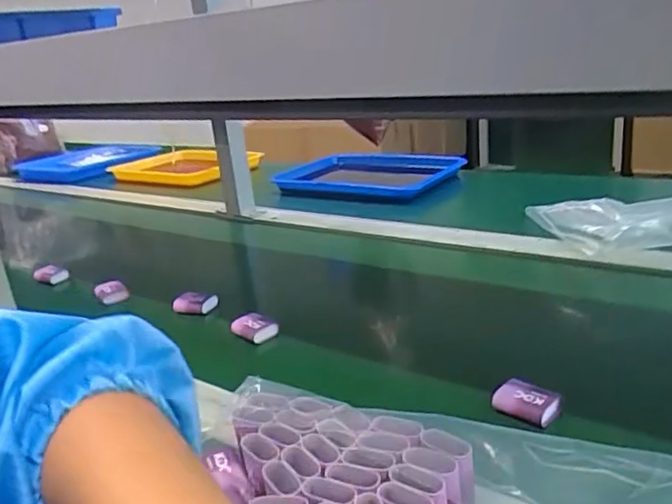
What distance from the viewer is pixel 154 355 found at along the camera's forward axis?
30.5 centimetres

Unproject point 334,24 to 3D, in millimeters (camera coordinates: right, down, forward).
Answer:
(-1, -145, 386)

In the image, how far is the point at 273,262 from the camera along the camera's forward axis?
95.0 cm

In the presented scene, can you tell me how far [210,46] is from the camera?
0.461 metres

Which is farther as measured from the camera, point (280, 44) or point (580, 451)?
point (280, 44)

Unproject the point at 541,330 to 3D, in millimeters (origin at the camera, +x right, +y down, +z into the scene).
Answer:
(273, 104, 803)

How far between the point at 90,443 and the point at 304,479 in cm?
15.2

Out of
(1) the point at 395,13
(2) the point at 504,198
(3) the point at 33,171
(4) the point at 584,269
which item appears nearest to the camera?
(1) the point at 395,13

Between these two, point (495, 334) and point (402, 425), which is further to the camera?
point (495, 334)

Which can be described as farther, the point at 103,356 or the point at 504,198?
the point at 504,198

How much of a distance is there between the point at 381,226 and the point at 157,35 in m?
0.516

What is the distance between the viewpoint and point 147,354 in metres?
0.303

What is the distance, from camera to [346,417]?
0.407 meters

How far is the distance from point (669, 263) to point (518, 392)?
0.333 metres

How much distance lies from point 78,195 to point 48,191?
7.40 inches

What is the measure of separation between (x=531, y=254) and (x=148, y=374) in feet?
1.870

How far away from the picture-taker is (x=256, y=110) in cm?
47.9

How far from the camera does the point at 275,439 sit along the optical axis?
0.404m

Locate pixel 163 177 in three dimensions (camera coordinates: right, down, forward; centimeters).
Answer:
(-39.9, -17.2, 139.8)

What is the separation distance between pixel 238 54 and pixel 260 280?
1.988ft

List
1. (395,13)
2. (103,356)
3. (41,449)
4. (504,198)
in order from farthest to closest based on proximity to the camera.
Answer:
(504,198) → (395,13) → (103,356) → (41,449)

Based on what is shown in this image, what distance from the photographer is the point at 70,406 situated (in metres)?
0.263

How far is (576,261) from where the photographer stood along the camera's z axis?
72.1 cm
